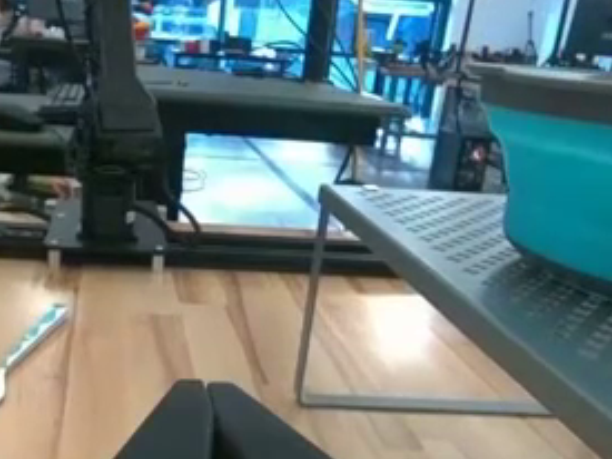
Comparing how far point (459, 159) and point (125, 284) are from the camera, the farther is point (459, 159).
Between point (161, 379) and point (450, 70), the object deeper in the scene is point (450, 70).
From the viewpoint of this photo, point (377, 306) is 72 cm away.
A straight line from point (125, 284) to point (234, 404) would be 62 cm long.
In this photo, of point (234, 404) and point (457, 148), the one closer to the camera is point (234, 404).
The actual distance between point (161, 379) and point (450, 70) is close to 449 cm.
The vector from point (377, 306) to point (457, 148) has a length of 457 cm.
